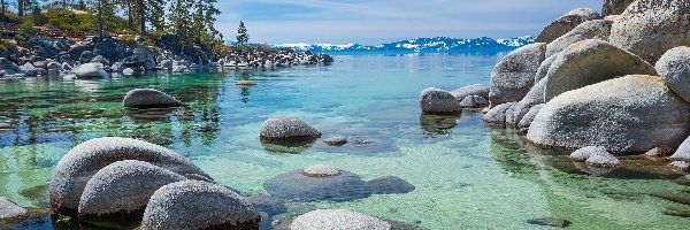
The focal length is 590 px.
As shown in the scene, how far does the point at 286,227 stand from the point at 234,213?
84 centimetres

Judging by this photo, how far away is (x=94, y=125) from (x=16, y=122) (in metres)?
3.55

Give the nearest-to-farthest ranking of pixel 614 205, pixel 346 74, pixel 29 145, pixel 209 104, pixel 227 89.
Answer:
1. pixel 614 205
2. pixel 29 145
3. pixel 209 104
4. pixel 227 89
5. pixel 346 74

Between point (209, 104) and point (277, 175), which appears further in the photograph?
point (209, 104)

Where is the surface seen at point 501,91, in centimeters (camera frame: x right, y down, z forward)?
(667, -100, 2489)

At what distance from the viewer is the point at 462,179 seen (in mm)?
12844

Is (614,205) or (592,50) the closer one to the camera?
(614,205)

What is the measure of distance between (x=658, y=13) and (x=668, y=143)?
16.6 ft

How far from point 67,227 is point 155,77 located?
5268cm

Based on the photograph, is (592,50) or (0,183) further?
(592,50)

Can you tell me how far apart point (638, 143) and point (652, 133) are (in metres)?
0.44

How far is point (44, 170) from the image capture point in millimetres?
13508

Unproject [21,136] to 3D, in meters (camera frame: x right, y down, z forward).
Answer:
(-10.50, 0.69, 19.02)

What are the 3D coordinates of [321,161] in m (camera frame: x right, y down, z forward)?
(-0.60, 1.18, 14.85)

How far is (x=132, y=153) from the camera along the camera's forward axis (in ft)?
34.3

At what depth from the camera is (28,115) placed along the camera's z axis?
2522 centimetres

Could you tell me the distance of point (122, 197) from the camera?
9.28 metres

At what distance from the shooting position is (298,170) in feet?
44.2

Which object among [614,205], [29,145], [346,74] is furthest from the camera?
[346,74]

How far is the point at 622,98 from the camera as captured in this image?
49.6 feet

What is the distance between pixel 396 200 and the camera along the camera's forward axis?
35.9 feet

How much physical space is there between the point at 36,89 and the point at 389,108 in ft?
88.1

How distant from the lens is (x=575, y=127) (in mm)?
15539
